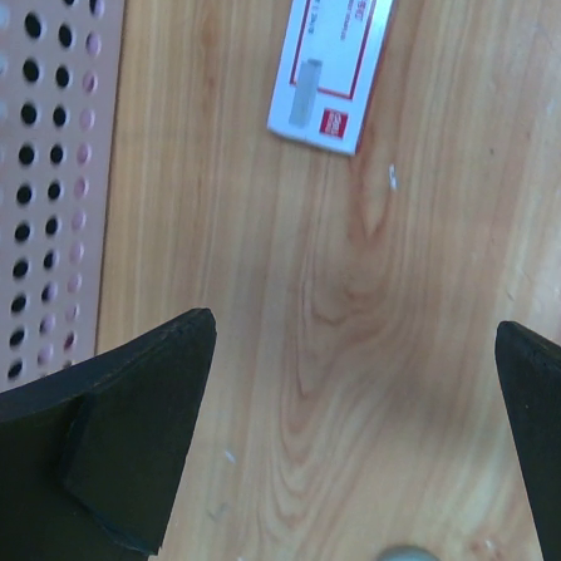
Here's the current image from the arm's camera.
Operator: Estimate how far the box near (341, 5) sits to the left or right of the gripper tips. (in centimetres)
Robot: left 0.6 cm
Operator: is it lined up with the red label near (334, 122) within 4 cm or not
(Y/N)
Robot: Y
